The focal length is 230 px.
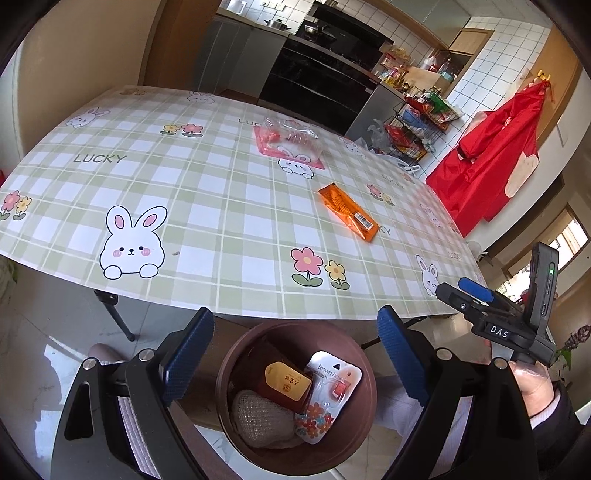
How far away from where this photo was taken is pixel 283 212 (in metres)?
0.308

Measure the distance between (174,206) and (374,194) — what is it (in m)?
0.410

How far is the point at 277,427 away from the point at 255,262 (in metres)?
0.271

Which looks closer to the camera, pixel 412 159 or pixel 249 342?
pixel 249 342

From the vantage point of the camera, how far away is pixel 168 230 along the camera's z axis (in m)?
0.216

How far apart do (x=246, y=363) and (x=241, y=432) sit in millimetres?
107

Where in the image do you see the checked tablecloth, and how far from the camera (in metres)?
(207, 192), 0.271 metres

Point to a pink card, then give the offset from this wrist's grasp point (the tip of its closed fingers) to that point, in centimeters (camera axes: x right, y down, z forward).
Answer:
[289, 145], offset (-0.9, -24.3, 31.3)

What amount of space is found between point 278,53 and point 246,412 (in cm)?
223.7

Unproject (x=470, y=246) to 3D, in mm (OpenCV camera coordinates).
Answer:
(1005, 5, 1013)

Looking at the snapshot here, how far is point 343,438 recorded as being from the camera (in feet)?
0.888

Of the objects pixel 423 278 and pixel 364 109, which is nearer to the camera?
pixel 423 278

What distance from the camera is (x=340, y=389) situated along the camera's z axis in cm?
32.5

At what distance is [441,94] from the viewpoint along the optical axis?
51.32 inches

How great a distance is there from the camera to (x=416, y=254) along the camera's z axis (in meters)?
0.412

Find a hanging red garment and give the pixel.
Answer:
(488, 155)

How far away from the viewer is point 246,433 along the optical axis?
0.223 m

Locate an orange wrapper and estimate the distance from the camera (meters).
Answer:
[347,212], 0.360 meters

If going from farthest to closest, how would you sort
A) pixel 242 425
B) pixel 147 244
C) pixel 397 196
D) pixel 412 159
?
pixel 412 159, pixel 397 196, pixel 242 425, pixel 147 244

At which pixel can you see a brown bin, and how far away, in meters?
(222, 380), 0.235 meters

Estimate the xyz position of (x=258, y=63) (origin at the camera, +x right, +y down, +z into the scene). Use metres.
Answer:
(-0.314, -1.611, 1.516)

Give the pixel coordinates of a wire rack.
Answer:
(417, 126)

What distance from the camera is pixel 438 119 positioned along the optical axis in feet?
4.081
